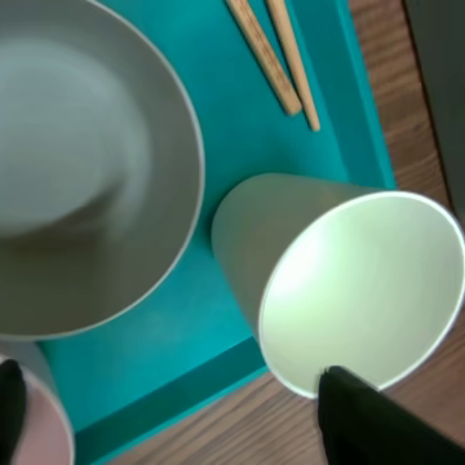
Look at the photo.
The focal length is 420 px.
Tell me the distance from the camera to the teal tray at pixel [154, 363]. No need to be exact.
Approximately 23 cm.
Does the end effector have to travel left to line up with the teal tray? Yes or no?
Yes.
